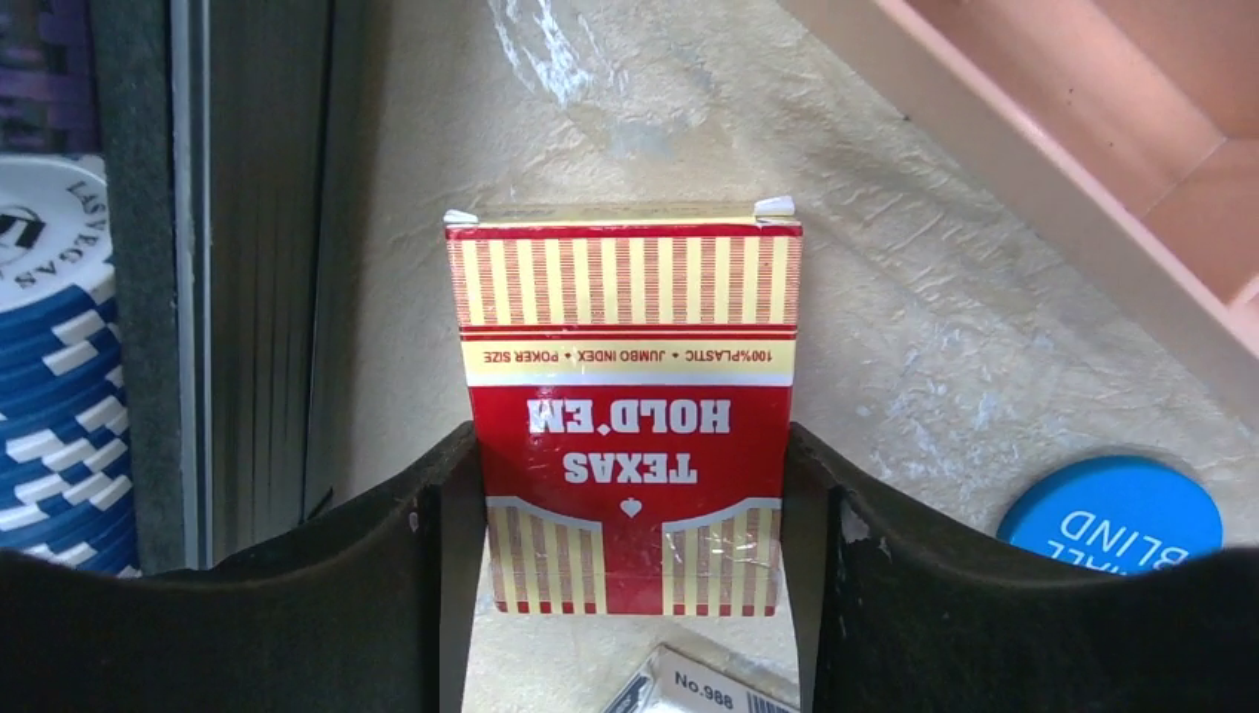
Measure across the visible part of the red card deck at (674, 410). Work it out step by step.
True span ≈ 6.1 cm
Opposite edges: (474, 419), (790, 406)
Span in the image = √((790 - 474)² + (419 - 406)²) = 316 px
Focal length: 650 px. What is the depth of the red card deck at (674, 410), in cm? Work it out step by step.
Distance = focal length × true span / span in the image = 650 × 6.1 / 316 = 12.5 cm
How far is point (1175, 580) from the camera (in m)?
0.040
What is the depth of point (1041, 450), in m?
0.150
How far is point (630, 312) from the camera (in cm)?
11.6
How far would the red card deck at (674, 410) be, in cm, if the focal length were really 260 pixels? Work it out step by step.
Distance = focal length × true span / span in the image = 260 × 6.1 / 316 = 5.0 cm
